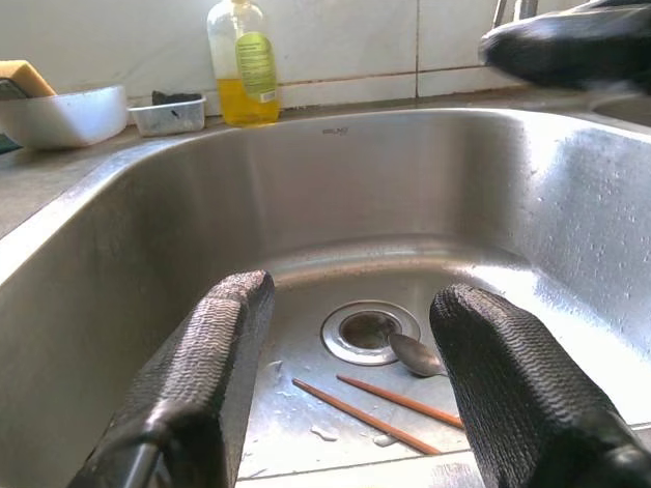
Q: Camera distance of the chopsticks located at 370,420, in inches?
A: 13.9 inches.
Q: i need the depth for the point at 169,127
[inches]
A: 17.6 inches.
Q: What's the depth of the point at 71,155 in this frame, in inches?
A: 15.9 inches.
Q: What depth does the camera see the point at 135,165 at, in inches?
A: 14.4 inches.
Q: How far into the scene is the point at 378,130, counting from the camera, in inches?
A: 19.3 inches.
